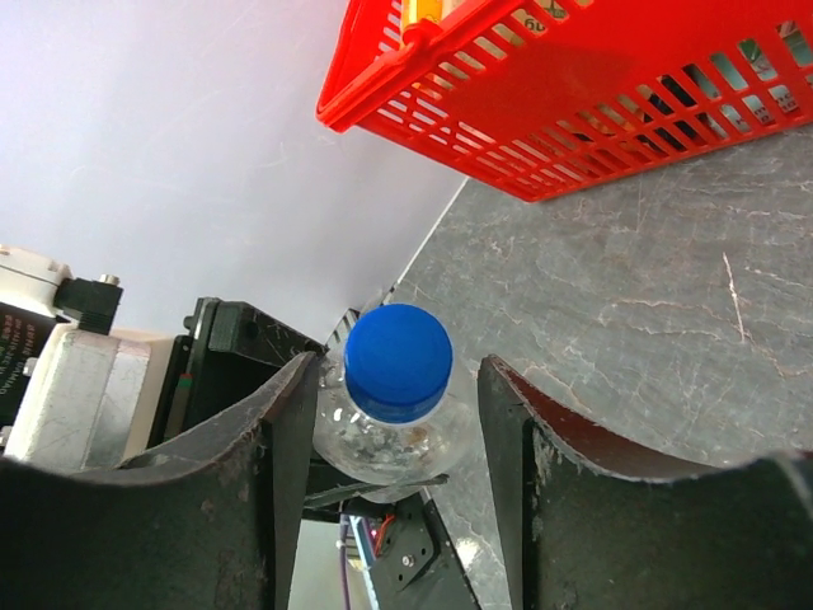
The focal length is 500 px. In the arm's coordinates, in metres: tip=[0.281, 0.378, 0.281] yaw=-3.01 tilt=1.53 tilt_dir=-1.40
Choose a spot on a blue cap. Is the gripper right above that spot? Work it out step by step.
Blue cap: pixel (399, 346)
Going straight down, the gripper lands at: (751, 503)
Gap right in the image ≈ 0.014 m (measured parallel to the ground, though from here the point appears left of the landing spot)
Gap up in the image ≈ -0.003 m
Image right, in the arm's axes = (cos(yaw), sin(yaw)) = (cos(-3.01), sin(-3.01)) = (-0.991, -0.131)
Image up, in the arm's axes = (-sin(yaw), cos(yaw)) = (0.131, -0.991)
Move = gap right × image right + gap up × image up = 0.014 × (-0.991, -0.131) + (-0.003) × (0.131, -0.991) = (-0.014, 0.001) m
New position = tip + move = (0.281, 0.378) + (-0.014, 0.001) = (0.267, 0.379) m
Length of the move = √((-0.014)² + 0.001²) = 0.014 m
Lined up (within 0.02 m)? 0.014 < 0.02, so yes
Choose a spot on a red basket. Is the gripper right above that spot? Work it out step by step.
Red basket: pixel (540, 102)
Going straight down, the gripper lands at: (751, 503)
Gap right in the image ≈ 0.014 m (measured parallel to the ground, though from here the point appears left of the landing spot)
Gap up in the image ≈ 0.247 m
Image right, in the arm's axes = (cos(yaw), sin(yaw)) = (cos(-3.01), sin(-3.01)) = (-0.991, -0.131)
Image up, in the arm's axes = (-sin(yaw), cos(yaw)) = (0.131, -0.991)
Move = gap right × image right + gap up × image up = 0.014 × (-0.991, -0.131) + 0.247 × (0.131, -0.991) = (0.018, -0.247) m
New position = tip + move = (0.281, 0.378) + (0.018, -0.247) = (0.299, 0.131) m
Length of the move = √(0.018² + (-0.247)²) = 0.248 m
Lined up (within 0.02 m)? 0.248 ≥ 0.02, so no
